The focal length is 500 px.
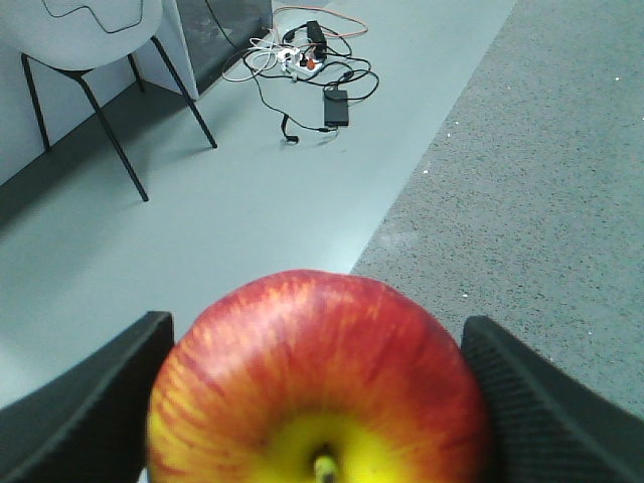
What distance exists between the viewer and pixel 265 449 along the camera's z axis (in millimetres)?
88

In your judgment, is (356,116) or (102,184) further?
(356,116)

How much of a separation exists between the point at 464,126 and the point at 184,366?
725mm

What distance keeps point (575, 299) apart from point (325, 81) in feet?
6.04

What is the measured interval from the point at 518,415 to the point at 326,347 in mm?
34

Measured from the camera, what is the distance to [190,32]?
2004mm

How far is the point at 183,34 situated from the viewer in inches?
76.19

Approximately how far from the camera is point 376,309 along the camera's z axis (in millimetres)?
99

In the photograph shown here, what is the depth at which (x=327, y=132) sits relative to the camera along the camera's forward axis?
6.655ft

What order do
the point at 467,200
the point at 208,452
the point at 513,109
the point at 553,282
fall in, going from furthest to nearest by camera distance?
1. the point at 513,109
2. the point at 467,200
3. the point at 553,282
4. the point at 208,452

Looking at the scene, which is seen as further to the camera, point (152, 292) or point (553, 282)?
point (152, 292)

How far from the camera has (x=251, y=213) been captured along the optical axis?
1.77 meters

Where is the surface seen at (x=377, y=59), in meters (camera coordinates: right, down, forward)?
(0.271, -0.775, 2.335)

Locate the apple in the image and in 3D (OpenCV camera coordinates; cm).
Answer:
(322, 352), at (0.0, 2.4, 9.3)

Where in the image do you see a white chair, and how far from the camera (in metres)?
(96,24), 1.413 metres

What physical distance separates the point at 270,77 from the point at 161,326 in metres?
2.26

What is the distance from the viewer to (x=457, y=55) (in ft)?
7.72

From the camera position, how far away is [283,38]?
2.44 meters

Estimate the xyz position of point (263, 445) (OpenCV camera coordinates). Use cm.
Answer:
(-1.0, 3.9, 8.8)
